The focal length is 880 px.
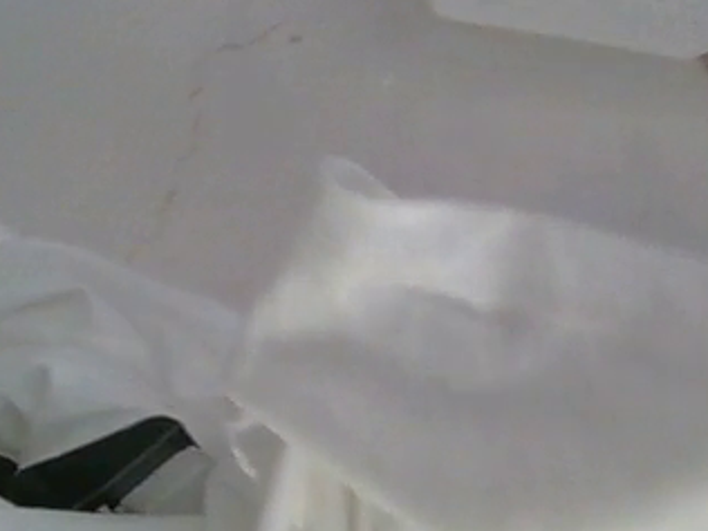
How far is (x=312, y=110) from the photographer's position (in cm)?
46.0

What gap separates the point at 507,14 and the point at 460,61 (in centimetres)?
4.1

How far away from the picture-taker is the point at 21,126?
37.2 cm

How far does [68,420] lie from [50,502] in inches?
1.03

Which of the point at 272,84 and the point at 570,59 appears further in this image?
the point at 570,59

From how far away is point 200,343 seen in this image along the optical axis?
1.180 feet

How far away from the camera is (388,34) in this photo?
0.52 metres

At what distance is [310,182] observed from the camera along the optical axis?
0.44 meters

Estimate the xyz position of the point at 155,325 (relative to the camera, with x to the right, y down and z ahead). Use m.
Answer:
(-0.077, 0.024, 0.355)

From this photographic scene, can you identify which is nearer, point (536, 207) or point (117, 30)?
point (117, 30)

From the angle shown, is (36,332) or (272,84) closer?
(36,332)

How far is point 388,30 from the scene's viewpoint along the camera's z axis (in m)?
0.52

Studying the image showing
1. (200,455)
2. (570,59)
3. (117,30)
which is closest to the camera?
(200,455)

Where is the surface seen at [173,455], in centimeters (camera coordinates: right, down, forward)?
(-5.3, 5.6, 26.2)

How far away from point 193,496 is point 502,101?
14.20 inches

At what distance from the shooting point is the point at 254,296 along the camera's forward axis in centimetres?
39.1

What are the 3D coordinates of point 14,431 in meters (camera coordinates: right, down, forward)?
(-0.102, 0.051, 0.274)

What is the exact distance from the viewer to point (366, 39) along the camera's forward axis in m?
0.51

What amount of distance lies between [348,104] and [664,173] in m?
0.26

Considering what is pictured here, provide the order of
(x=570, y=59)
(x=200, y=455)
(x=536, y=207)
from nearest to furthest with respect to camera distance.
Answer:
(x=200, y=455), (x=536, y=207), (x=570, y=59)

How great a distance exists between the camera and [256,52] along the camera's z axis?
0.46 meters

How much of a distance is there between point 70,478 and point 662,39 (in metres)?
0.53

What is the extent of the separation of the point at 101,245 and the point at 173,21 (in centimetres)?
13.3
